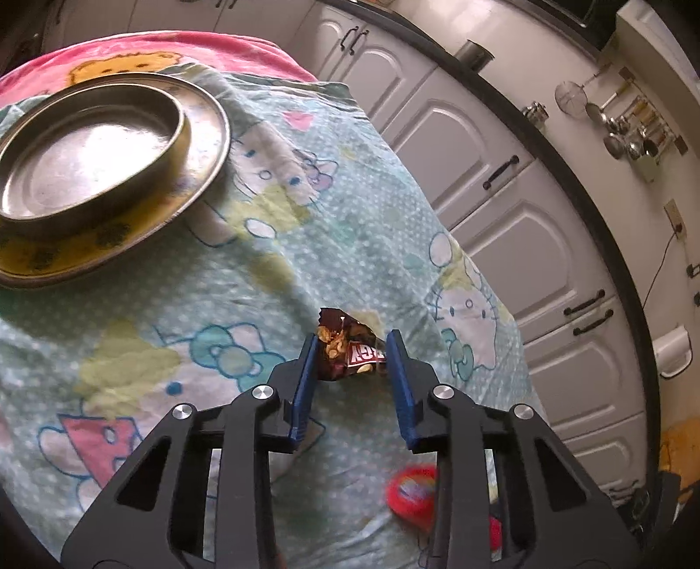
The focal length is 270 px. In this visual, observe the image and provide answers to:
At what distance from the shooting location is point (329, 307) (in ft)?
0.431

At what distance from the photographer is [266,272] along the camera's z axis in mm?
130

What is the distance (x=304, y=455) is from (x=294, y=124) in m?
0.234

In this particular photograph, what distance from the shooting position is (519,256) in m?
0.605

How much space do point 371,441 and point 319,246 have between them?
4.41 inches

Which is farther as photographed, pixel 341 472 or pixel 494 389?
pixel 494 389

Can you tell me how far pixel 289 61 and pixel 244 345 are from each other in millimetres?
440

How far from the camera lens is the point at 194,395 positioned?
87 mm

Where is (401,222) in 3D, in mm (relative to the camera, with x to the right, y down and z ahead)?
(43, -48, 220)

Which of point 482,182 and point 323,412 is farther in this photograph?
point 482,182

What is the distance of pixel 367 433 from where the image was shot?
11.8 centimetres

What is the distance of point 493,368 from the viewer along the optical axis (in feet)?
0.649

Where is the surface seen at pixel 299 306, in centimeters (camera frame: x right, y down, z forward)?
(-2.5, 1.4, 13.2)

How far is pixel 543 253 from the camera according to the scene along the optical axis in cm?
55.3

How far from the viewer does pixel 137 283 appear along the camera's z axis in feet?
0.296

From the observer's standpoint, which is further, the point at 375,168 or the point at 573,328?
the point at 573,328

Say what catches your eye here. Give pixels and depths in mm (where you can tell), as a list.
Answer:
- steel bowl [88,149]
- steel plate [205,145]: 132 mm
- crumpled brown snack wrapper [350,349]: 120 mm
- light-blue cartoon tablecloth [262,279]: 127 mm

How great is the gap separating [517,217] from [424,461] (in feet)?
2.152
